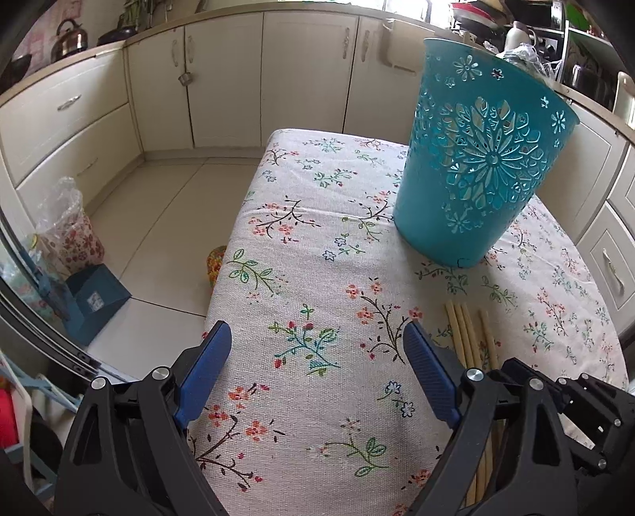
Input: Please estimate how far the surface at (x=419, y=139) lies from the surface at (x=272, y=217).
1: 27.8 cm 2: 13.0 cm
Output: 2
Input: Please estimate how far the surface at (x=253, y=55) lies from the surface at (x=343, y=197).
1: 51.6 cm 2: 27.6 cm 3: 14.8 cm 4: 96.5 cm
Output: 4
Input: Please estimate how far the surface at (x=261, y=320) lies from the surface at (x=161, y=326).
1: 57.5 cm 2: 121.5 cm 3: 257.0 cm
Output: 1
